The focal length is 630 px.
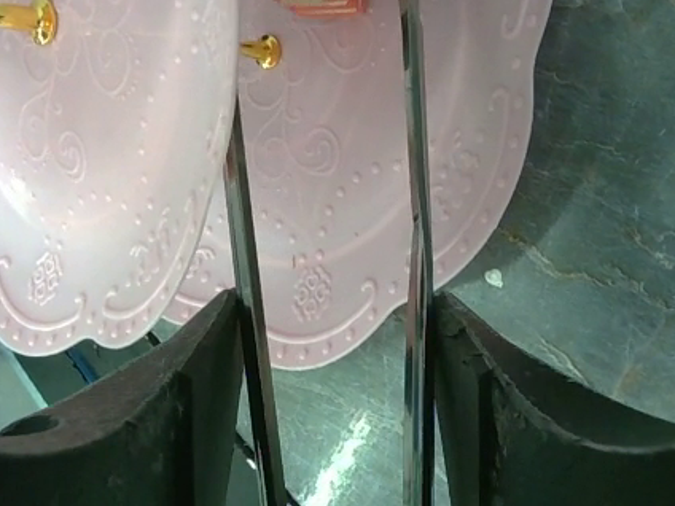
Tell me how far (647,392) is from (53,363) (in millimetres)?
361

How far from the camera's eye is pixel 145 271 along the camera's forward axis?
0.539 ft

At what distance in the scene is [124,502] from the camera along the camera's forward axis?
0.07 m

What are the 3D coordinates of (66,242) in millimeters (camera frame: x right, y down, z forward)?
(-86, -3, 198)

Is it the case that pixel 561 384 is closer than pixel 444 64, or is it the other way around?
pixel 561 384

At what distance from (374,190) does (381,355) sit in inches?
2.67

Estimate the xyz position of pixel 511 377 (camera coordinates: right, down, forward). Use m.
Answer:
(0.026, 0.019, 0.093)

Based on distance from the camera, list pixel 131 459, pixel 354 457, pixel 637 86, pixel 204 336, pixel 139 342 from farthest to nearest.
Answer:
pixel 139 342 → pixel 354 457 → pixel 637 86 → pixel 204 336 → pixel 131 459

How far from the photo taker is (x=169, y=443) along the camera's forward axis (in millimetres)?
85

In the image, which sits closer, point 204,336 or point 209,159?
point 204,336

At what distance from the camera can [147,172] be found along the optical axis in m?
0.16

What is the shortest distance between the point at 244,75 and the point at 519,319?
6.24 inches

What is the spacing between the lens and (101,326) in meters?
0.18

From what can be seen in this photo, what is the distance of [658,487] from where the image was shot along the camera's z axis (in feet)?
0.16

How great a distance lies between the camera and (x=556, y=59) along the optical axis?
19.8 cm

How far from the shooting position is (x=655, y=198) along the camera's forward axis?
7.32 inches

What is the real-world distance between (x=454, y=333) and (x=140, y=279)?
0.290 ft

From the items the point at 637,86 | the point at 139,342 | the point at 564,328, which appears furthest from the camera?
the point at 139,342

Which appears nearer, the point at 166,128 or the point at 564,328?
the point at 166,128

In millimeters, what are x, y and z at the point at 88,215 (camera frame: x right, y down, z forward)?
(-75, -11, 189)

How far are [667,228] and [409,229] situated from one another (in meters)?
0.09

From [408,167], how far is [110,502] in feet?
0.60

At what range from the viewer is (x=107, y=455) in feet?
0.21
